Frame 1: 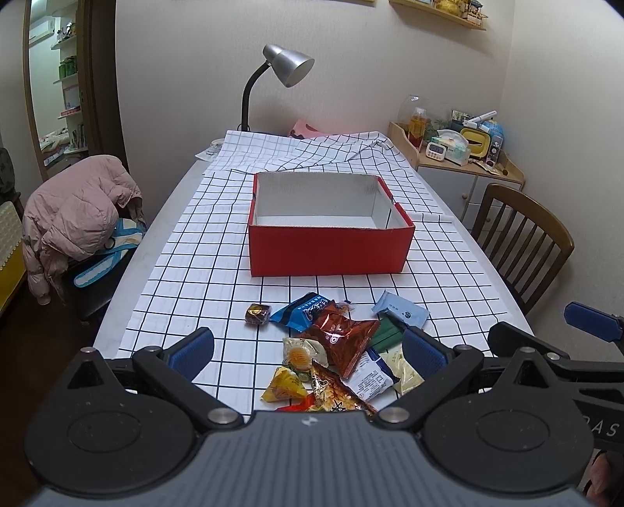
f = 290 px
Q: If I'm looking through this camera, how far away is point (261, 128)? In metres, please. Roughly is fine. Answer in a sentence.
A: In this image, the depth of point (261, 128) is roughly 1.18 meters.
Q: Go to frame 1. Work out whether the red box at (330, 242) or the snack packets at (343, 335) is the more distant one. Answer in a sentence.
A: Of the two, the red box at (330, 242) and the snack packets at (343, 335), the farther is the red box.
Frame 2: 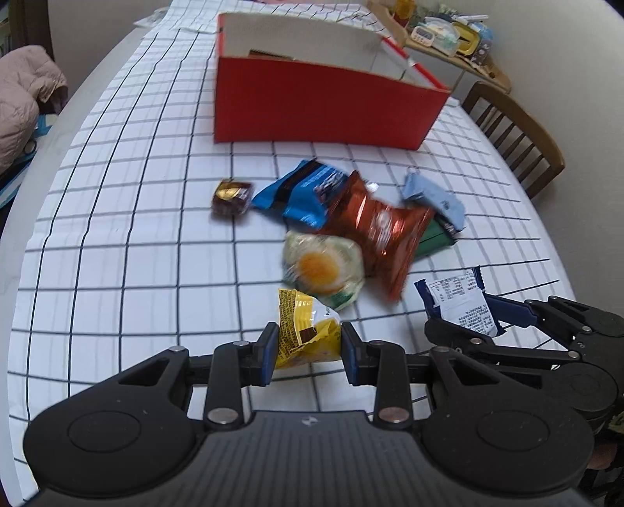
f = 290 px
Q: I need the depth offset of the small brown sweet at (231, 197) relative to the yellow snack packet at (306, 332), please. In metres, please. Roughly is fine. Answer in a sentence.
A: Along the optical axis, the small brown sweet at (231, 197) is offset behind the yellow snack packet at (306, 332) by 0.09 meters.
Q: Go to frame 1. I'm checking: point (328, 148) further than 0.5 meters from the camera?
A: yes
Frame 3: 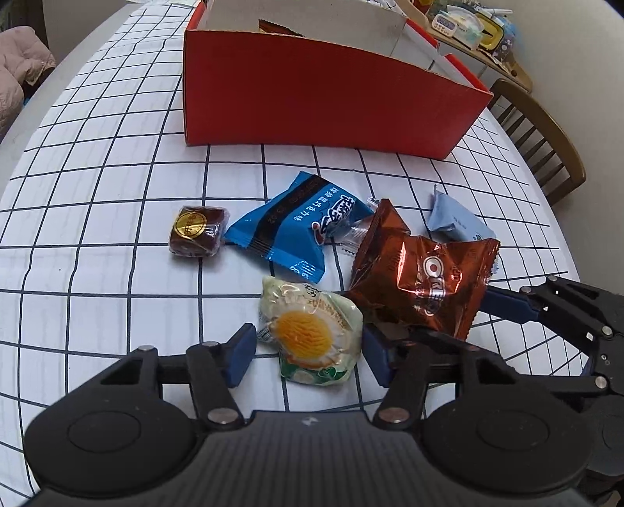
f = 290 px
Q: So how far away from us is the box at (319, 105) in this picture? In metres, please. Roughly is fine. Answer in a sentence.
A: The box at (319, 105) sits 0.21 meters from the camera.
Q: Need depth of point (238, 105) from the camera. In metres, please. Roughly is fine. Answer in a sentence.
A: Looking through the camera, point (238, 105) is about 0.19 meters away.
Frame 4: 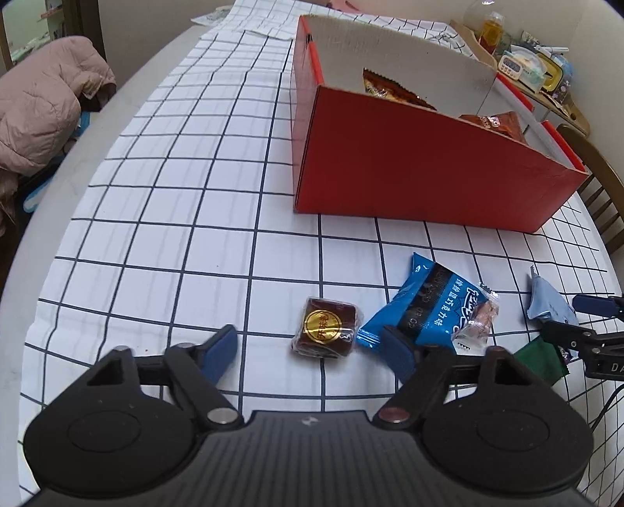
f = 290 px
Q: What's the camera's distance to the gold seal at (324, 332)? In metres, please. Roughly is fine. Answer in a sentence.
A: In camera coordinates, the gold seal at (324, 332) has a depth of 0.15 meters.
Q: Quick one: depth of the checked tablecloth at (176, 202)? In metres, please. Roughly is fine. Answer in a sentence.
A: By my estimate, the checked tablecloth at (176, 202) is 0.21 meters from the camera.
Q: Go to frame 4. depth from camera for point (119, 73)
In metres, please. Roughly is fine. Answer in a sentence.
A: The distance between the camera and point (119, 73) comes out to 0.78 meters.
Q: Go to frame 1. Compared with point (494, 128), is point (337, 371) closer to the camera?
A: yes
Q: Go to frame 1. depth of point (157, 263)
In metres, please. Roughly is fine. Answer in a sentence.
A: The distance from the camera to point (157, 263) is 0.51 meters.
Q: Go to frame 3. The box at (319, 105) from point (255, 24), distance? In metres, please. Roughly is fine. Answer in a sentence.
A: The real-world distance between the box at (319, 105) and point (255, 24) is approximately 0.21 meters.
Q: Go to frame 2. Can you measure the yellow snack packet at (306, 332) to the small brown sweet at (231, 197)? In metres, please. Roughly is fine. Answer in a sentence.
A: The distance separating the yellow snack packet at (306, 332) and the small brown sweet at (231, 197) is roughly 0.14 meters.
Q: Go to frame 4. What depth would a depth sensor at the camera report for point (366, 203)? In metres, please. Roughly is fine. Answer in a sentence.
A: The camera sees point (366, 203) at a depth of 0.22 meters.
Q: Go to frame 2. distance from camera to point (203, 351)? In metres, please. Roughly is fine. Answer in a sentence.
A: The camera depth at point (203, 351) is 0.19 meters.
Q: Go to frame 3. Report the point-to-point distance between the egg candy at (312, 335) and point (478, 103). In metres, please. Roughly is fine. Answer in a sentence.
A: The Euclidean distance from the egg candy at (312, 335) to point (478, 103) measures 0.26 meters.
